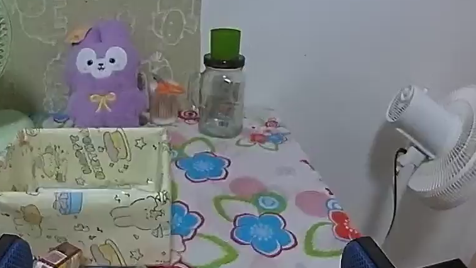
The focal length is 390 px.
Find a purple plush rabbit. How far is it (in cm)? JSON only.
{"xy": [102, 64], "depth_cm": 67.1}
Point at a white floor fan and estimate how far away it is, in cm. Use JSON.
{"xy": [456, 134], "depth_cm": 67.1}
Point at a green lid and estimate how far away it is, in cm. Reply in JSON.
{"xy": [225, 41], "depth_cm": 63.9}
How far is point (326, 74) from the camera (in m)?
0.817
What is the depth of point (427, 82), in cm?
84.5
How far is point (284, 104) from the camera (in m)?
0.837
